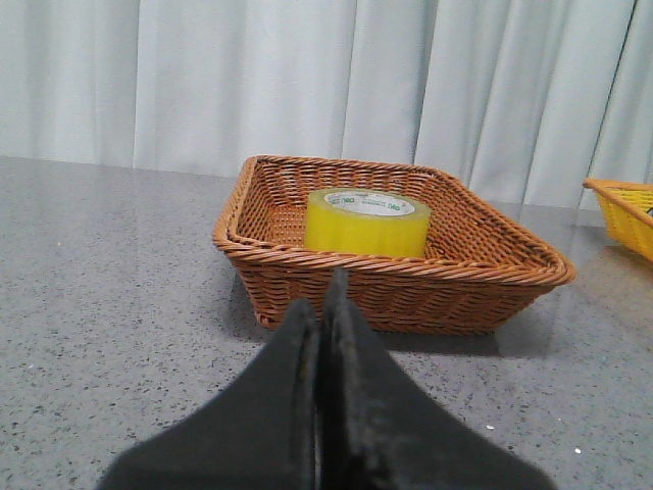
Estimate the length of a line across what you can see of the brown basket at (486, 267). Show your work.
Real size ≈ 24.0 cm
Opposite edges: (214, 239), (559, 252)
Size in the image = √((559 − 214)² + (252 − 239)²) = 345 px
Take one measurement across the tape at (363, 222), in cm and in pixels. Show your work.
Real size ≈ 10.3 cm
Opposite edges: (307, 217), (427, 227)
Size in the image = √((427 − 307)² + (227 − 217)²) = 120 px
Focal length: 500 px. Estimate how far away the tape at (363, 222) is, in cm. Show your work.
Depth = focal length × real size ÷ size in the image = 500 × 10.3 ÷ 120 = 42.9 cm
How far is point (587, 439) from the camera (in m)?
0.27
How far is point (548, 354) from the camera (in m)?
0.35
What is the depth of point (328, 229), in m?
0.42
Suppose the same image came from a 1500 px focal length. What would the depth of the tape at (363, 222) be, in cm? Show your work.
Depth = focal length × real size ÷ size in the image = 1500 × 10.3 ÷ 120 = 128.8 cm
